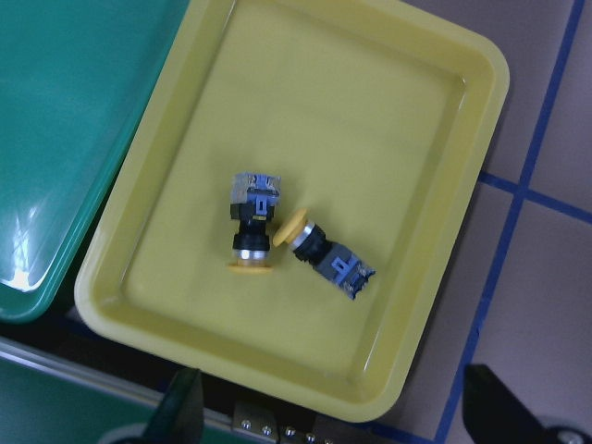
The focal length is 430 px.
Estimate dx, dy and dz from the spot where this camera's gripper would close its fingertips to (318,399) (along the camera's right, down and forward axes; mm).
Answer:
(4, 79, 172)

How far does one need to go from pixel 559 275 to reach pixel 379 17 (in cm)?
27.4

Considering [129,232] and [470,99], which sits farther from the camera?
[470,99]

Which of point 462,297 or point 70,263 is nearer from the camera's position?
point 70,263

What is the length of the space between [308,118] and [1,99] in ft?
0.832

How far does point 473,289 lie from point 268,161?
21.0cm

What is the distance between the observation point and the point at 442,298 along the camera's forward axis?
0.373m

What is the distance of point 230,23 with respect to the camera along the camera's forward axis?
36.8cm

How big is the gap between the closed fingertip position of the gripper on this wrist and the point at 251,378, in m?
0.188

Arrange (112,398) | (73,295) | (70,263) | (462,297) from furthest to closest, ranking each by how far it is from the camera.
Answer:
1. (462,297)
2. (73,295)
3. (70,263)
4. (112,398)

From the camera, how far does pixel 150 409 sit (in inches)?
11.22

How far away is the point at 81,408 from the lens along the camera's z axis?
0.282 m

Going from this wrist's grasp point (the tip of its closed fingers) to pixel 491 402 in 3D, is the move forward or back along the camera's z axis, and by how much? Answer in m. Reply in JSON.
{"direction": "back", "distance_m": 0.037}

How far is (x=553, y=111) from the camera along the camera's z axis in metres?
0.389

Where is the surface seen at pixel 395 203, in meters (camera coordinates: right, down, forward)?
(0.084, -0.016, 0.372)

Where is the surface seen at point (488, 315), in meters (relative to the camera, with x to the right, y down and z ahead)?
(0.167, 0.082, 0.376)

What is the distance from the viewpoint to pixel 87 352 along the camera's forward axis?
0.349m

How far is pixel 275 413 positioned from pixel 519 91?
353 mm

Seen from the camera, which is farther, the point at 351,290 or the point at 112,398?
the point at 351,290

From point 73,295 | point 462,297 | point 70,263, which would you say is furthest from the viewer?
point 462,297

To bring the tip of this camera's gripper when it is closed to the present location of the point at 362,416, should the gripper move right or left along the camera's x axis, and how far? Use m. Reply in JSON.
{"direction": "right", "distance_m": 0.038}

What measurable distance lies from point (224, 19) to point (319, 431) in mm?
357

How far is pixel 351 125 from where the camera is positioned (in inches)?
14.67

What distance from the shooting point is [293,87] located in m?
0.370

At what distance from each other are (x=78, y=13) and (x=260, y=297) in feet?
0.929

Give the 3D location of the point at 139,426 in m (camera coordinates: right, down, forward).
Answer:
(-0.105, 0.135, 0.283)

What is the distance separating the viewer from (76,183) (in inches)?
13.84
